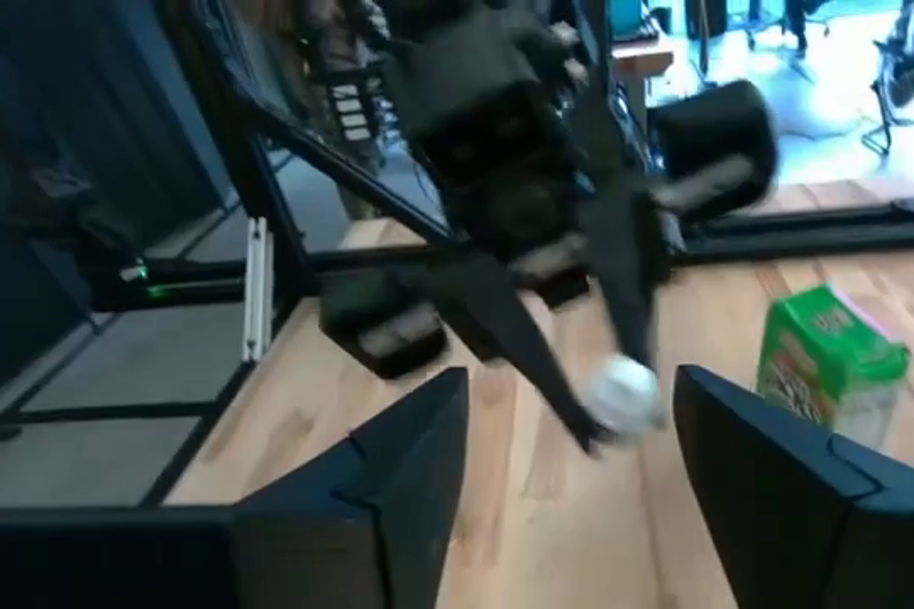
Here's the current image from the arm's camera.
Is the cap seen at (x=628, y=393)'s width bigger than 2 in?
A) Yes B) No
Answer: B
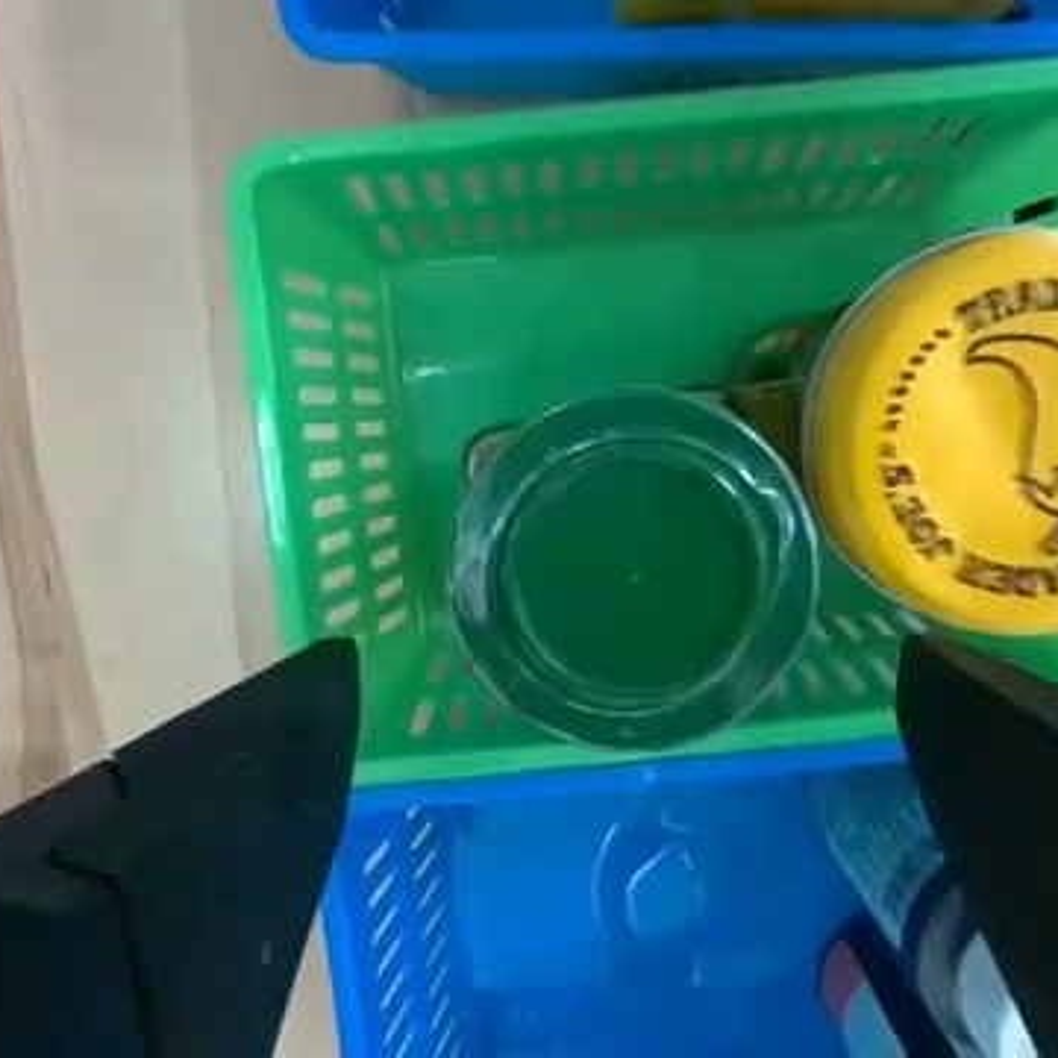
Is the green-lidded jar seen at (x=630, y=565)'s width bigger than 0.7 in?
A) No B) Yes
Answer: B
